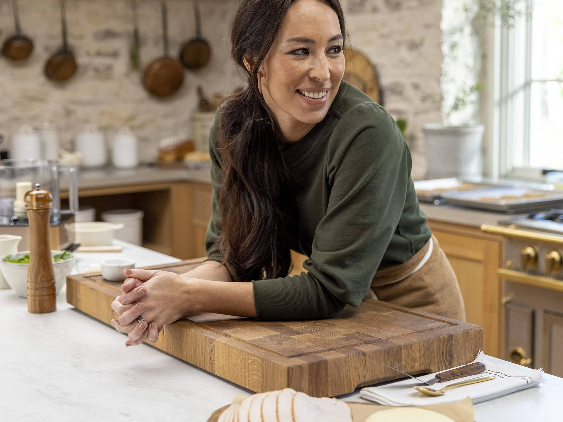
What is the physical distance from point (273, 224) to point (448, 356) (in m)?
0.51

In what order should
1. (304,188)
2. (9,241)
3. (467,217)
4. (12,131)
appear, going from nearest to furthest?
(304,188)
(9,241)
(467,217)
(12,131)

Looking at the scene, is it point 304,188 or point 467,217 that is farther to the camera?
point 467,217

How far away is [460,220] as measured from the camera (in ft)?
9.01

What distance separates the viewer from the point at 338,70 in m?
1.46

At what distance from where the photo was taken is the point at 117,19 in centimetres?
457

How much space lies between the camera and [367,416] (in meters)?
1.01

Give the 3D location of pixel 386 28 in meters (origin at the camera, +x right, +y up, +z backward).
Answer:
(0.57, 0.98, -3.80)

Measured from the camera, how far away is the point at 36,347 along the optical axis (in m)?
1.42

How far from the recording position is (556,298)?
2.41 m

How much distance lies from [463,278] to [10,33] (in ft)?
9.92

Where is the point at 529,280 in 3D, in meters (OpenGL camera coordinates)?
(0.87, -0.24, -2.47)

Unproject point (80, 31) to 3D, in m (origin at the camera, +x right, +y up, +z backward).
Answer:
(-1.26, 1.12, -4.44)

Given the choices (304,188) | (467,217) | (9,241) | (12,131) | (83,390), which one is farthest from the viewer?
(12,131)

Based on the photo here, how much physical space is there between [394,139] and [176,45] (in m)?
3.64

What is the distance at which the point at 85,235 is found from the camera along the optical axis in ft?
7.64

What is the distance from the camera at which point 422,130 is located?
3586 millimetres

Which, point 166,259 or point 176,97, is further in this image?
point 176,97

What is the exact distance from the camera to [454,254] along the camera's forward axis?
2.81m

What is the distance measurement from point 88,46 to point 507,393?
3909 mm

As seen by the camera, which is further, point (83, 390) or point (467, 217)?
point (467, 217)

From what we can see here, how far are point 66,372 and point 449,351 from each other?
68cm

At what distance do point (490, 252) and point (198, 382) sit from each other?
5.51 feet
